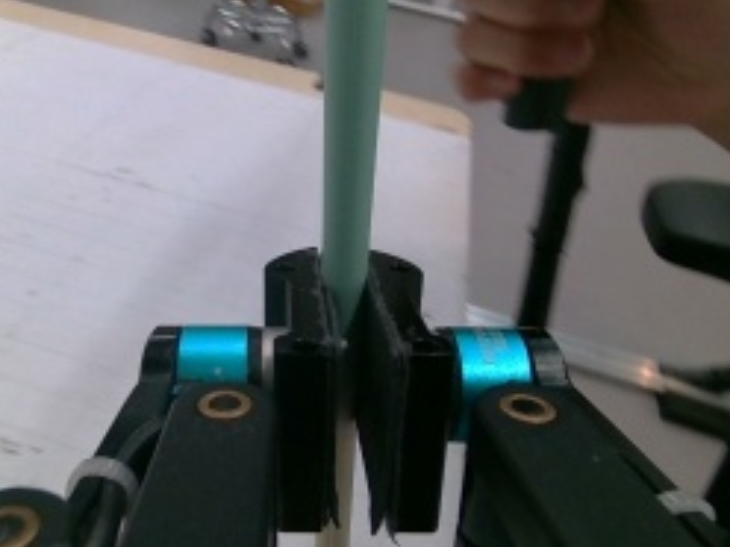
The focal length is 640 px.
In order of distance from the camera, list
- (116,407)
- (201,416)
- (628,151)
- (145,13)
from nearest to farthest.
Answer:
(201,416)
(116,407)
(628,151)
(145,13)

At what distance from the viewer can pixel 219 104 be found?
465 millimetres

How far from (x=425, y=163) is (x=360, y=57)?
39.0cm

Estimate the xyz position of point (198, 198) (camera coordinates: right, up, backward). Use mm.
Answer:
(-97, 44, -361)

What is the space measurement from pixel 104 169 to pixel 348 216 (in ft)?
1.043

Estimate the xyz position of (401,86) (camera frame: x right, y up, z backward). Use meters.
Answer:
(0.120, 0.664, -2.308)

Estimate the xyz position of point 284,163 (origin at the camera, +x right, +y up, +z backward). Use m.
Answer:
(-0.054, 0.072, -0.417)

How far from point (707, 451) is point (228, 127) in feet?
3.649

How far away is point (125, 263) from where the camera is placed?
302mm

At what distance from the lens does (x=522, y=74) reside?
9.38 inches

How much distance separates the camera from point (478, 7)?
22.9 cm

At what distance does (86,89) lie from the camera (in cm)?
43.8

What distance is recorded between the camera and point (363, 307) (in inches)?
3.74

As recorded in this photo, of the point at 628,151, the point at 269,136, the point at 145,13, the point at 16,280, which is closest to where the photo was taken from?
the point at 16,280

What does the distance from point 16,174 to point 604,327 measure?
129.8cm

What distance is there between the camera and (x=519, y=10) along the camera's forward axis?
0.728 feet

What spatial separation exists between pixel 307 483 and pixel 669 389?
53.37 inches

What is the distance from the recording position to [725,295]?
1.638 meters

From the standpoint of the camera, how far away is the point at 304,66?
224.3cm

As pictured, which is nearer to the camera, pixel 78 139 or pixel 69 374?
pixel 69 374

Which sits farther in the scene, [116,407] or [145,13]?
[145,13]

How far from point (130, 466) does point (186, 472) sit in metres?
0.010
